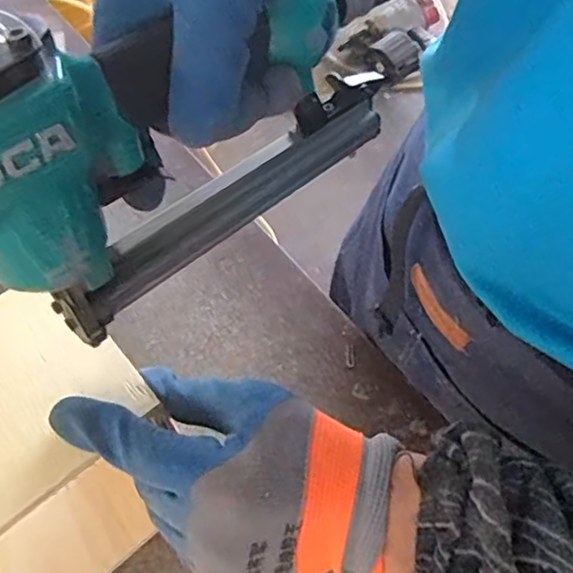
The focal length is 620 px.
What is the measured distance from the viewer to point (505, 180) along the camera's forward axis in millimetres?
292

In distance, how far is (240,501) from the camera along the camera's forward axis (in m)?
0.270

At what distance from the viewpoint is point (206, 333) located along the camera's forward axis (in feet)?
1.860

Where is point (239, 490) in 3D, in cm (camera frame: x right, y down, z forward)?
(-2.0, 8.8, 27.1)

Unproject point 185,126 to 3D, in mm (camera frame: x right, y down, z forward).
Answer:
(-42, -66, 252)

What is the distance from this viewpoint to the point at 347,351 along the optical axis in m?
0.565

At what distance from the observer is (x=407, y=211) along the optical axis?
15.84 inches

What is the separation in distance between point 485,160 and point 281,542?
204mm

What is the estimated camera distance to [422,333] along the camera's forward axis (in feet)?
1.454

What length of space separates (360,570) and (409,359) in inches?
8.38

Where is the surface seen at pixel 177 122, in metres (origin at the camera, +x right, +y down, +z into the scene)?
(-0.045, -0.068, 0.253)

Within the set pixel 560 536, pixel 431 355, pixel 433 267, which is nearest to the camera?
pixel 560 536

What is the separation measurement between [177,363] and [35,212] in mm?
339

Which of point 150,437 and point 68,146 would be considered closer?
point 68,146

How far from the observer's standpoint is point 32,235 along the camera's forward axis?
9.12 inches

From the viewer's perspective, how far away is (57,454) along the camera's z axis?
0.316 m

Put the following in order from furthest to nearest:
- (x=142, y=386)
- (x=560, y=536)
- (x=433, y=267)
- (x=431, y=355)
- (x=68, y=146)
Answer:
1. (x=431, y=355)
2. (x=433, y=267)
3. (x=142, y=386)
4. (x=560, y=536)
5. (x=68, y=146)

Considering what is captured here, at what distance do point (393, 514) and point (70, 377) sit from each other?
0.181 metres

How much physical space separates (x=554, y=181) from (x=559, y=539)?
0.507 feet

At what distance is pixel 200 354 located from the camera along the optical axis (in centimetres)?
55.7

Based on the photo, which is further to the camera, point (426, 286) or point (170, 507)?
point (426, 286)

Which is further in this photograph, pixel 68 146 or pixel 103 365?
pixel 103 365

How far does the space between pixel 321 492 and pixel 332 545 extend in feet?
0.107
